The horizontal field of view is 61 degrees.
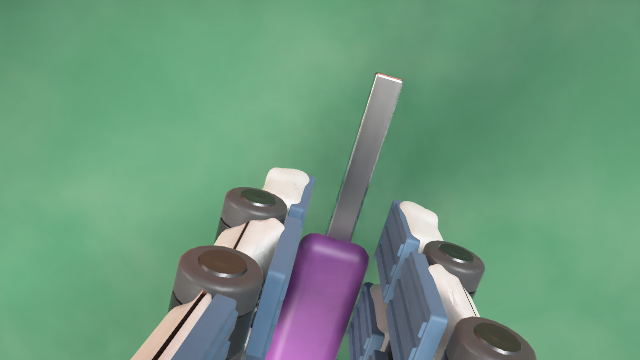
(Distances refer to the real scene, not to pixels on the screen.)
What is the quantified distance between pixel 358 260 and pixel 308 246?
15mm

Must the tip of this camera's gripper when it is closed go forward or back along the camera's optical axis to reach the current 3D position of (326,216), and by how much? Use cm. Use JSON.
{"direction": "forward", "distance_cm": 5.9}

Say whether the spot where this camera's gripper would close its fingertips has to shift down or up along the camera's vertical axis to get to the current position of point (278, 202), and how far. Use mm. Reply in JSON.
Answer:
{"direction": "up", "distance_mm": 24}

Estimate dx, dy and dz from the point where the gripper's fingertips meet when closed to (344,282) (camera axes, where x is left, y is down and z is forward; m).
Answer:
(-0.004, 0.000, 0.014)

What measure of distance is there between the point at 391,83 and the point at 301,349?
85mm

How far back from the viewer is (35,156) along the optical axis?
20.2 centimetres

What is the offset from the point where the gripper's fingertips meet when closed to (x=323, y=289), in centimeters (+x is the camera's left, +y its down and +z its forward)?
(0.2, 0.3, 1.5)

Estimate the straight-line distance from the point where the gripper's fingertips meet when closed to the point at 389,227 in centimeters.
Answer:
2.5

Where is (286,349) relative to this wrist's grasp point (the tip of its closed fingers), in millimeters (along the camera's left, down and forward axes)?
(13, 23, 22)

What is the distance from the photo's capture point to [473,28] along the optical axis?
18.2 cm

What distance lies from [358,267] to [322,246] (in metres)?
0.012

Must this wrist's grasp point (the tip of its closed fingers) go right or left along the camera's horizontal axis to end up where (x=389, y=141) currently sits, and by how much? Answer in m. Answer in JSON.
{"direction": "right", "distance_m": 0.022}

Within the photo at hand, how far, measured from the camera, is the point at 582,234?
0.202m

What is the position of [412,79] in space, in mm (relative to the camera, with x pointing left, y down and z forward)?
(-32, -35, 188)

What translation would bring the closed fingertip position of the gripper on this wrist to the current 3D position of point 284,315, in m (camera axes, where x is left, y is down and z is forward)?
(0.014, 0.012, 0.020)

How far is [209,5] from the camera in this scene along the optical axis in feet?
0.601

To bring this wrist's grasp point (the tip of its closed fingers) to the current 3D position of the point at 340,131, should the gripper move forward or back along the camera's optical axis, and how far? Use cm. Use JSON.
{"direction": "forward", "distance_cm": 4.9}

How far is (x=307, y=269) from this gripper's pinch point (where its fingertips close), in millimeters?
15

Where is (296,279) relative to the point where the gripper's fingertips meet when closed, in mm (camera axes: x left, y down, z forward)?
(10, 0, 15)

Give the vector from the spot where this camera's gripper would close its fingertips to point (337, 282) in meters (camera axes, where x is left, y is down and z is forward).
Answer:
(-0.002, 0.000, 0.014)
